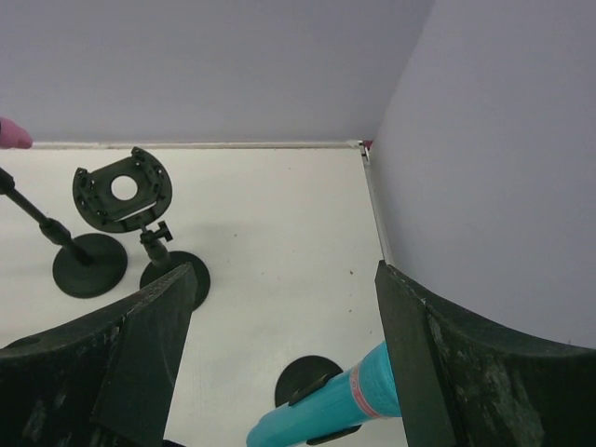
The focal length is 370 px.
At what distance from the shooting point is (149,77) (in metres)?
0.599

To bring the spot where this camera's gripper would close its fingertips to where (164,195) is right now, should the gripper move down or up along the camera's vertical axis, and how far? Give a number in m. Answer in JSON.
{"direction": "up", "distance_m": 0.056}

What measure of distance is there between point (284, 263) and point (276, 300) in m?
0.068

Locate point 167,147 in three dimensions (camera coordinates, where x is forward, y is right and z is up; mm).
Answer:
(723, -265, 154)

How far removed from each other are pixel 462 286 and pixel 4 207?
755 millimetres

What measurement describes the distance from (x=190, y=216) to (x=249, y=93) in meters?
0.245

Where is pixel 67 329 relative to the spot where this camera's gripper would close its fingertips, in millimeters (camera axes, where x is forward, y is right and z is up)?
(-64, -49, -5)

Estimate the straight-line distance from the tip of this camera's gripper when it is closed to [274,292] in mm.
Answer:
475

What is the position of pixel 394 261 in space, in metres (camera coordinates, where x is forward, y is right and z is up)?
(0.697, 0.179, -0.068)

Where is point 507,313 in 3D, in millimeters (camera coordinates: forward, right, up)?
(427, 243, -104)

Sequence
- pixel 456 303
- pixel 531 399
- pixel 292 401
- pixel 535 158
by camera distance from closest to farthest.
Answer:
1. pixel 531 399
2. pixel 292 401
3. pixel 535 158
4. pixel 456 303

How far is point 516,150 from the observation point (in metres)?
0.403

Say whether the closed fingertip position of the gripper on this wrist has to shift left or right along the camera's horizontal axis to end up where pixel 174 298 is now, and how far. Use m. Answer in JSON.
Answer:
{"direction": "left", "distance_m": 0.037}

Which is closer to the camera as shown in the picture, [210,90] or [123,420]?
[123,420]

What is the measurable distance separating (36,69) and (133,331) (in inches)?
25.76

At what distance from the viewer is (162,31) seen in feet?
1.746

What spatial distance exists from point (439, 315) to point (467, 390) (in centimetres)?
2.3

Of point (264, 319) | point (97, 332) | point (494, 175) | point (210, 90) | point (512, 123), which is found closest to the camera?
point (97, 332)

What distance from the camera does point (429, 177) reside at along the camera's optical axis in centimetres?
58.3

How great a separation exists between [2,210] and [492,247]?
2.522 feet

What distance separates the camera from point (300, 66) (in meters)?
0.616

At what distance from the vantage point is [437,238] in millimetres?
569

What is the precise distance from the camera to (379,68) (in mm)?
636

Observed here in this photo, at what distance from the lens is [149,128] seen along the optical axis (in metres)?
0.699

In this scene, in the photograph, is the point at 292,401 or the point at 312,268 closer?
the point at 292,401

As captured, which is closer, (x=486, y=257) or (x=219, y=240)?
(x=486, y=257)

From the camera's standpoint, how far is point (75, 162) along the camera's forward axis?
2.236 ft
